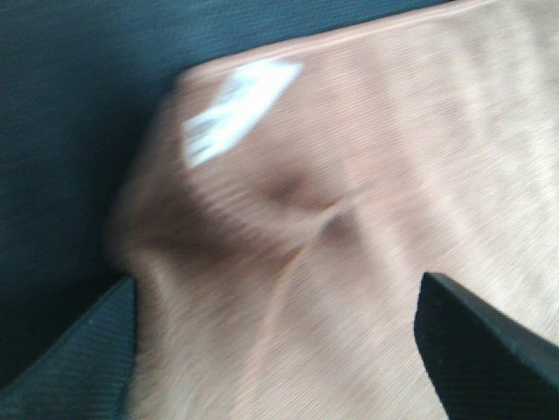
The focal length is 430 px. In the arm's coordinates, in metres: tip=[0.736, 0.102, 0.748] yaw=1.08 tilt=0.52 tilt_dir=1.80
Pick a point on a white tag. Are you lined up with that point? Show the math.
White tag: at (257, 83)
Spot straight below the gripper: (251, 287)
Error right in the image ≈ 0.001 m
Error up in the image ≈ 0.065 m
Image right, in the arm's axes = (cos(yaw), sin(yaw)) = (cos(1.08), sin(1.08)) = (0.471, 0.882)
Image up, in the arm's axes = (-sin(yaw), cos(yaw)) = (-0.882, 0.471)
Move = error right × image right + error up × image up = 0.001 × (0.471, 0.882) + 0.065 × (-0.882, 0.471) = (-0.057, 0.031) m
New position = tip + move = (0.736, 0.102) + (-0.057, 0.031) = (0.679, 0.133) m
Length of the move = √((-0.057)² + 0.031²) = 0.065 m
Lined up (within 0.02 m)? 0.065 ≥ 0.02, so no
